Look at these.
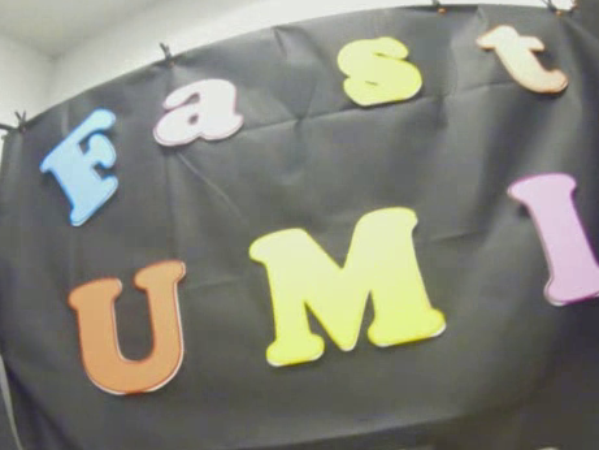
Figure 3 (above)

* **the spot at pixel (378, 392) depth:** 0.702 m
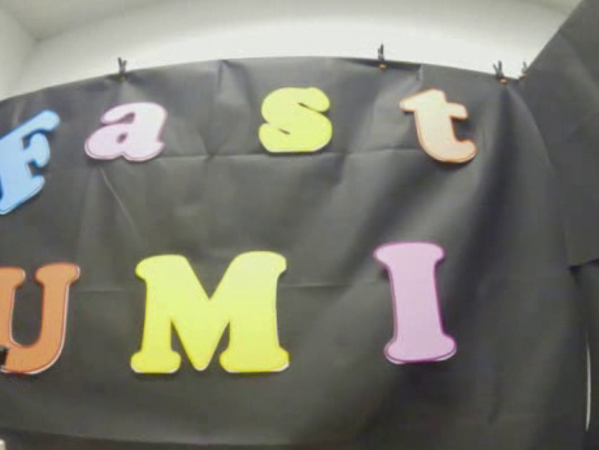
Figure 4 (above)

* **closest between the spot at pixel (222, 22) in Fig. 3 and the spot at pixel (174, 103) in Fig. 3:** The spot at pixel (174, 103) in Fig. 3
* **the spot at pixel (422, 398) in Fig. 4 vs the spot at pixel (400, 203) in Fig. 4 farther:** The spot at pixel (400, 203) in Fig. 4
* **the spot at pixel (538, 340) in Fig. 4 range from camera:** 0.821 m
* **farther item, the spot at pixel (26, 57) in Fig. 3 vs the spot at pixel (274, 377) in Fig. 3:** The spot at pixel (26, 57) in Fig. 3
